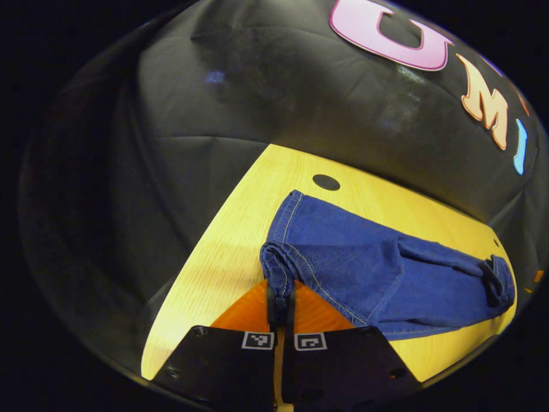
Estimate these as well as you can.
Compared with the spot at pixel (312,316), the jeans at (377,269) is farther from the lens by 9.4 cm.
The spot at pixel (210,191) has a depth from the camera of 48.0 cm.
As the crow flies, the spot at pixel (303,114) to the yellow wooden table at (217,252) is 35.7 cm.
The yellow wooden table at (217,252) lies at roughly 18.0 cm from the camera.
